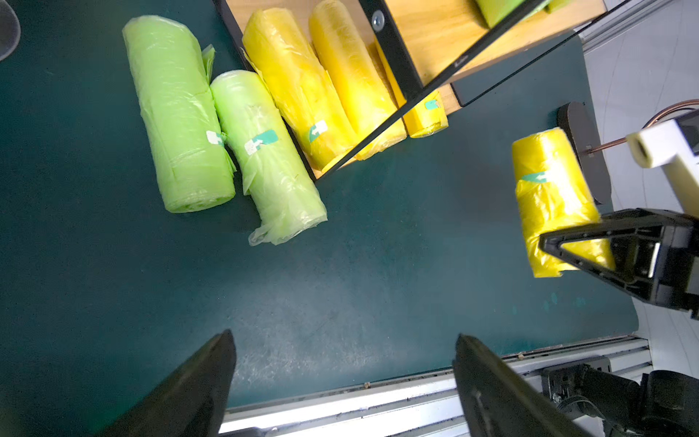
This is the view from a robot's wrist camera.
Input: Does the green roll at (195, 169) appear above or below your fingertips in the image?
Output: Above
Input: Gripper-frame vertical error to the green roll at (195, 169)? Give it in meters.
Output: up by 0.033
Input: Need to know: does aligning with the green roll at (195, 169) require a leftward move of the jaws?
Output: Yes
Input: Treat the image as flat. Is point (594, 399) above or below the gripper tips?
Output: Below
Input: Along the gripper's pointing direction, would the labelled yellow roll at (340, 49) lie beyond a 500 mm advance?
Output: No
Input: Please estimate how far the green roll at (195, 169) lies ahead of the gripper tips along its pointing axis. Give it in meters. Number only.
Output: 0.110
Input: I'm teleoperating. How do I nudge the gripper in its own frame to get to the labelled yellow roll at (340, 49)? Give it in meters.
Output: left by 0.005, up by 0.111, forward by 0.214
